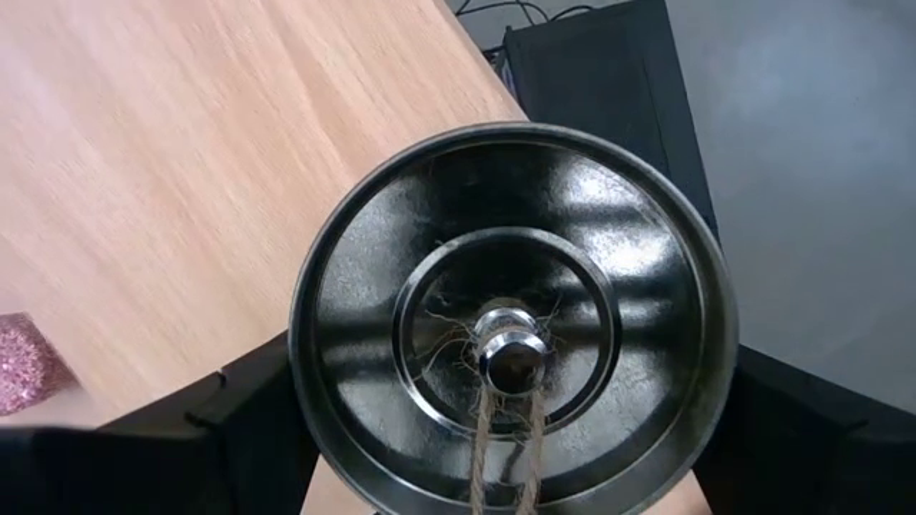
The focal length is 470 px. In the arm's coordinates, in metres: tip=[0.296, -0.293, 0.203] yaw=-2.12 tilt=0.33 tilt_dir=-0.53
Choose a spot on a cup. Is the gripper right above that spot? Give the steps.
Cup: pixel (511, 322)
Spot straight below the gripper: (500, 334)
Offset right in the image: about 0.000 m
Offset up in the image: about 0.008 m
Image right, in the arm's axes = (cos(yaw), sin(yaw)) = (cos(-2.12), sin(-2.12)) = (-0.522, -0.853)
Image up, in the arm's axes = (-sin(yaw), cos(yaw)) = (0.853, -0.522)
Move = offset right * image right + offset up * image up = 0.000 * (-0.522, -0.853) + 0.008 * (0.853, -0.522) = (0.007, -0.004) m
Goal = tip + move = (0.296, -0.293) + (0.007, -0.004) = (0.303, -0.297) m
Distance to move = sqrt(0.007^2 + (-0.004)^2) = 0.008 m
Lined up (within 0.02 m)? 0.008 < 0.02, so yes
